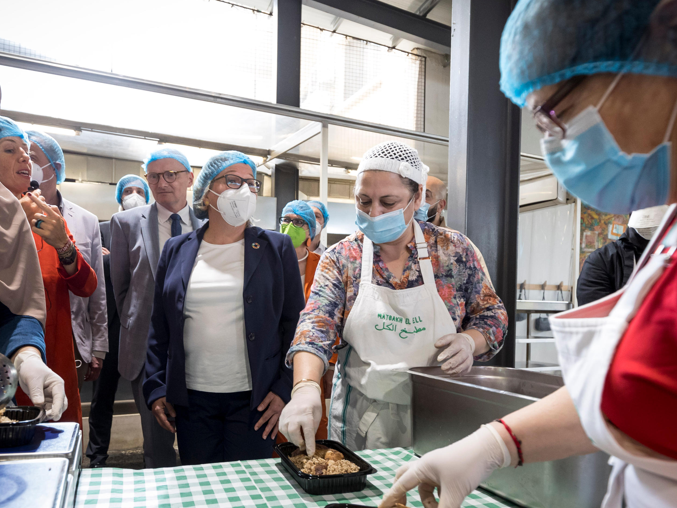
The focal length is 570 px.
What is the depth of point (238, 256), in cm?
153.9
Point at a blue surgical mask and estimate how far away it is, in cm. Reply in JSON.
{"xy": [610, 163], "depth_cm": 53.2}
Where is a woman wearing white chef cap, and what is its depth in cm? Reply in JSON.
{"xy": [388, 310], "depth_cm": 126.5}
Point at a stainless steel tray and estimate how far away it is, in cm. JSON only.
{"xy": [494, 401], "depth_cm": 86.7}
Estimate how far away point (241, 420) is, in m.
1.46
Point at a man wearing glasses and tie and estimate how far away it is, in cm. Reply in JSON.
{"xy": [142, 275], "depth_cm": 192.9}
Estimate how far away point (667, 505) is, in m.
0.49
